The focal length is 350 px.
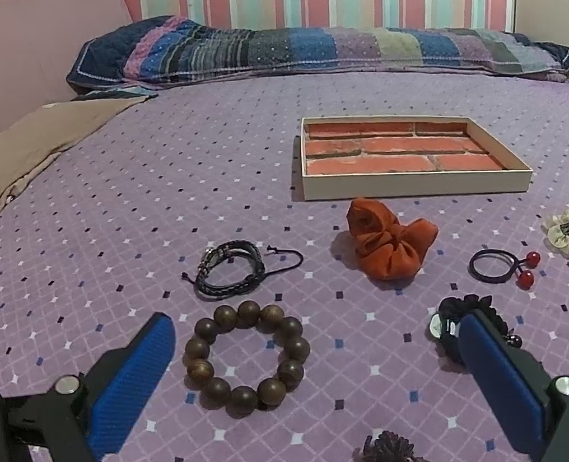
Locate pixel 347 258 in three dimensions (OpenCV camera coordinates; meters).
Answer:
(0.062, 0.027, 0.335)

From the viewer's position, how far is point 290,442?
0.20 metres

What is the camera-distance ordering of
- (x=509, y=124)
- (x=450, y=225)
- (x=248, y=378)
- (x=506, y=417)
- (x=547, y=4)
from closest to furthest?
(x=506, y=417)
(x=248, y=378)
(x=450, y=225)
(x=509, y=124)
(x=547, y=4)

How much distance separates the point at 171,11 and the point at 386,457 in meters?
2.09

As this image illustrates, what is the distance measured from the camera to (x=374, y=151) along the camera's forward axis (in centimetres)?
54.7

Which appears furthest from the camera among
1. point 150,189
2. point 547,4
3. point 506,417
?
point 547,4

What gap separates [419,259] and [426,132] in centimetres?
40.4

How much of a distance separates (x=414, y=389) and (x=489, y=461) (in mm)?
80

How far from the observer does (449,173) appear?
402 millimetres

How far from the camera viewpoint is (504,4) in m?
1.37

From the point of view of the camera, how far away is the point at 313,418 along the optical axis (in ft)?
0.69

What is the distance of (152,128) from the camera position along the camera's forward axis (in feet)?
2.51

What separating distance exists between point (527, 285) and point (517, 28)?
2.01 meters

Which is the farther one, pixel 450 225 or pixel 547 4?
pixel 547 4

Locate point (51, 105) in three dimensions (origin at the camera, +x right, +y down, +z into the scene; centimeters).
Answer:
(-83.5, -42.3, 95.6)

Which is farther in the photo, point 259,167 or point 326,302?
point 259,167

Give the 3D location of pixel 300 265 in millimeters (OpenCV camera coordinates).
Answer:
(15, 33, 331)

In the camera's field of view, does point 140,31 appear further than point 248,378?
Yes

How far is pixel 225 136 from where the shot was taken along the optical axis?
0.67 meters

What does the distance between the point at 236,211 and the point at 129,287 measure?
0.536ft

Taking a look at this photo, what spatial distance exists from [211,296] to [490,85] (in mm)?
1152

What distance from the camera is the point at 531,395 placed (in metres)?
0.06

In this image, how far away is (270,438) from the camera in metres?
0.20
